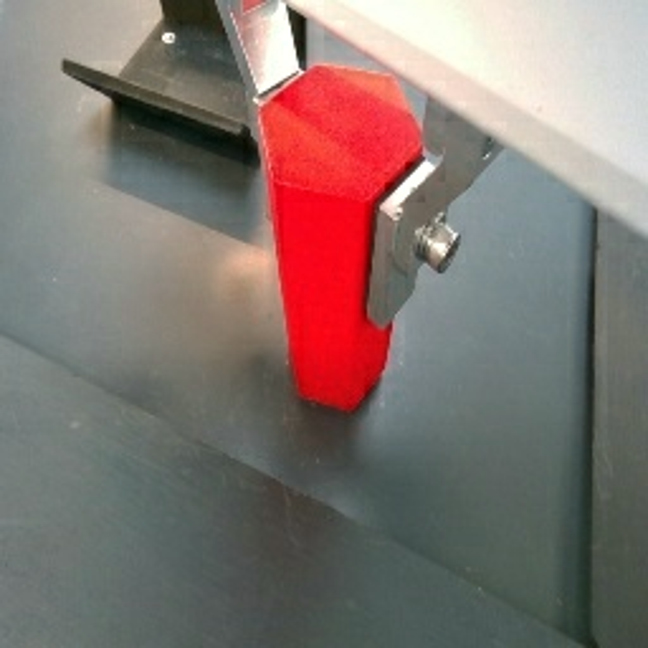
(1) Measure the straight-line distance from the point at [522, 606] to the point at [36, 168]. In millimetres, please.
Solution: 326 mm
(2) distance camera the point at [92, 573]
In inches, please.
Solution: 4.5 in
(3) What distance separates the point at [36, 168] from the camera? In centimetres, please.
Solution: 25.3 cm
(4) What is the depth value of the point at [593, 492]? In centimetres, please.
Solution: 17.2 cm
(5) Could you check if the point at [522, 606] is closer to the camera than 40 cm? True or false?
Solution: True
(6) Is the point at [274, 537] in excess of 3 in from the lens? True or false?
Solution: True
